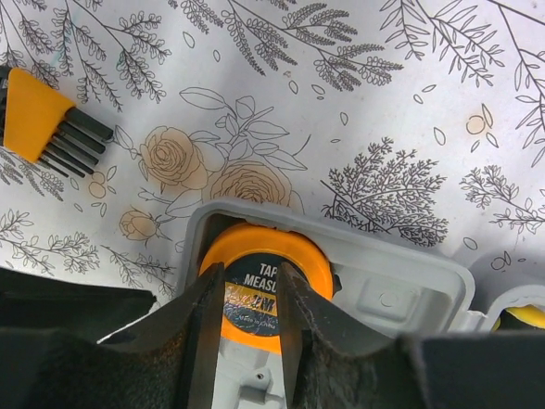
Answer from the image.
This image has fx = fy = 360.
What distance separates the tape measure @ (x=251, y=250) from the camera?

Approximately 14.8 cm.

